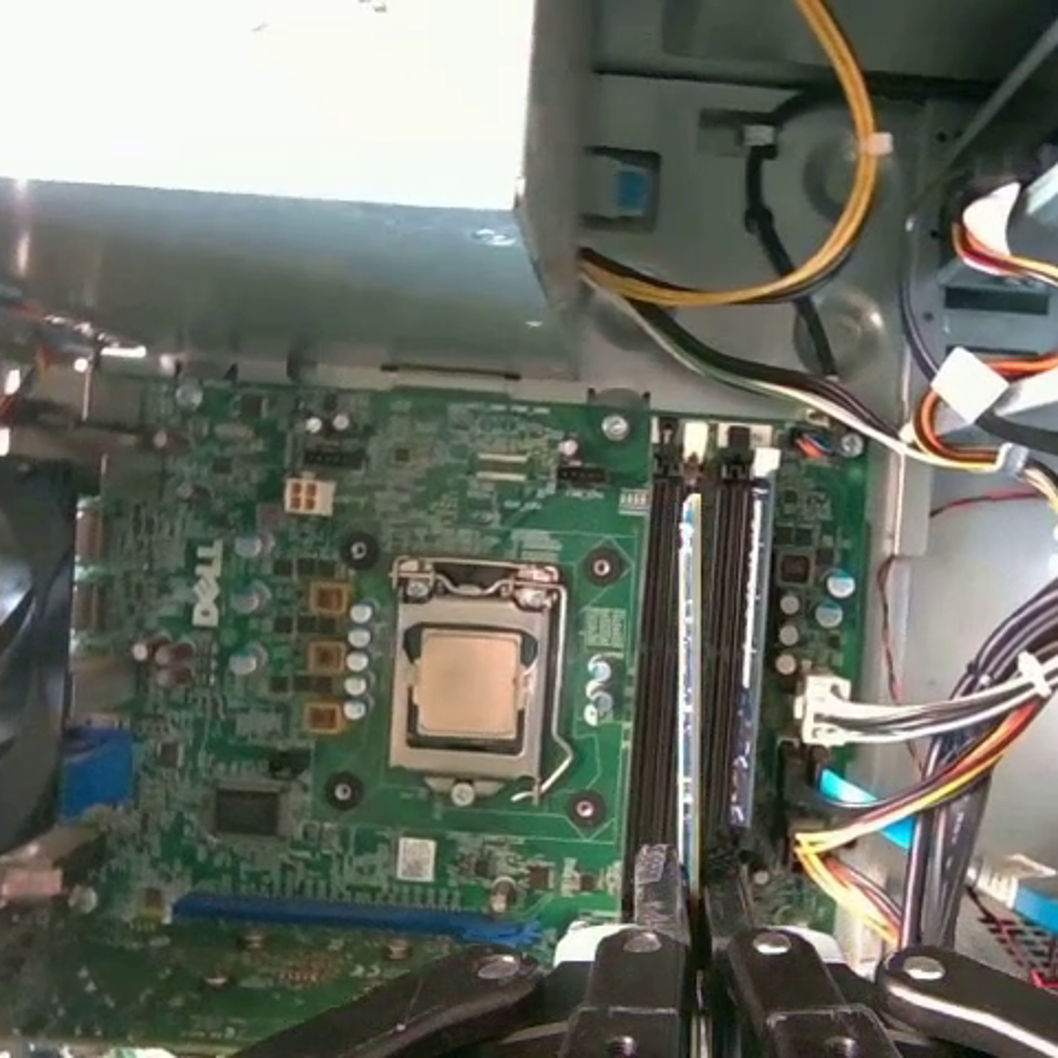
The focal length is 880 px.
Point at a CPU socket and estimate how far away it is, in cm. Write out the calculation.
Location: (479, 644)
Edges: (476, 792), (479, 560)
Apparent size = √((479 − 476)² + (792 − 560)²) = 232 px
Actual size ≈ 7.1 cm
Depth = focal length × actual size / apparent size = 880 × 7.1 / 232 = 26.9 cm
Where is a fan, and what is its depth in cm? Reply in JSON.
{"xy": [5, 512], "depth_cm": 20.0}
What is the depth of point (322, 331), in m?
0.229
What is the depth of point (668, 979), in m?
0.096
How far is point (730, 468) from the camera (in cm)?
25.6
